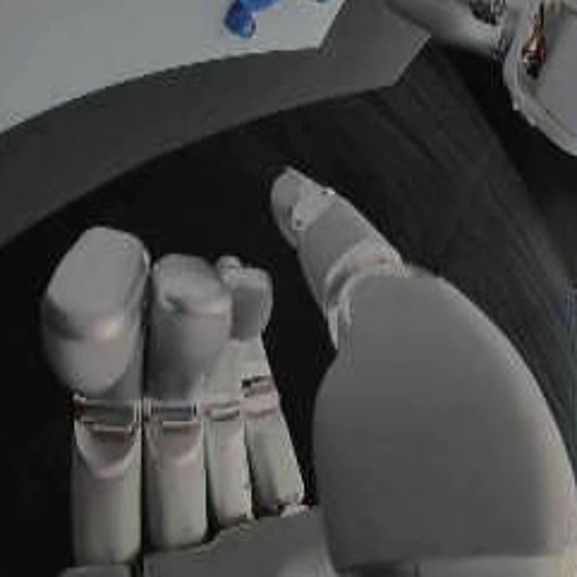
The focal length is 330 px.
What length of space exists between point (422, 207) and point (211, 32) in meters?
1.051

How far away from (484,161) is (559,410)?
1.211m

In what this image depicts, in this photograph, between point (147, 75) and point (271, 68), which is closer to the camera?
point (147, 75)

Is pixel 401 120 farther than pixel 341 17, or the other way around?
pixel 401 120

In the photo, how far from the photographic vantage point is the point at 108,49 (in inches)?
6.81

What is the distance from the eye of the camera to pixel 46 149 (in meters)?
0.193

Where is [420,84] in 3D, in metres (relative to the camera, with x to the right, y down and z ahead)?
(0.682, -0.878, 1.517)

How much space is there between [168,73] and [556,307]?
228.8 cm

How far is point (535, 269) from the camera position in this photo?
1.598m

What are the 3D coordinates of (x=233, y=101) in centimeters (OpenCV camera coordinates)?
(-6.2, -16.8, 34.1)

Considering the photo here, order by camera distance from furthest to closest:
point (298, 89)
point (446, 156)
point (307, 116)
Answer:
point (446, 156) → point (307, 116) → point (298, 89)

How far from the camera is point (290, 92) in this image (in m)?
0.419

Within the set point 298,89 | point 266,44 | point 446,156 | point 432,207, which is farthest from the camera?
point 446,156

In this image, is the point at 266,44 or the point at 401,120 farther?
the point at 401,120

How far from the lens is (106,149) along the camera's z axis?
0.806 ft

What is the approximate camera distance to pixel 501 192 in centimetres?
167.4

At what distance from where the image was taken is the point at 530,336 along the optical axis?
1.273 m

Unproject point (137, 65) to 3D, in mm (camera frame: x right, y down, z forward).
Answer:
(-109, -130, 202)

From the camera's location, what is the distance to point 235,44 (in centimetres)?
26.3

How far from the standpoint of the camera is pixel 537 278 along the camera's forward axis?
157.1cm

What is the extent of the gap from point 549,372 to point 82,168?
186.0 cm

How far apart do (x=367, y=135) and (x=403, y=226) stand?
29.3cm

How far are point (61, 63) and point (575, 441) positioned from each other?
2.087 meters
